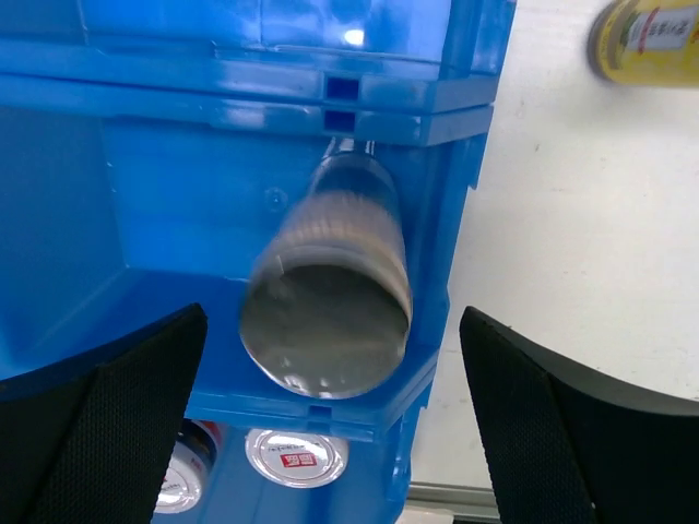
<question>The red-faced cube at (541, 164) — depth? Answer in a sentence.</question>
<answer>I'd need a view that shows the red-faced cube, and this one doesn't.</answer>
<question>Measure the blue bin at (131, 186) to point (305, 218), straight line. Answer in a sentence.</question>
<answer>The direct distance between the blue bin at (131, 186) and point (305, 218) works out to 176 mm.</answer>
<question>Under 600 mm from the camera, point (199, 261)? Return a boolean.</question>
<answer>True</answer>
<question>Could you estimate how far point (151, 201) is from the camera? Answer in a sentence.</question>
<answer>Point (151, 201) sits 287 mm from the camera.</answer>
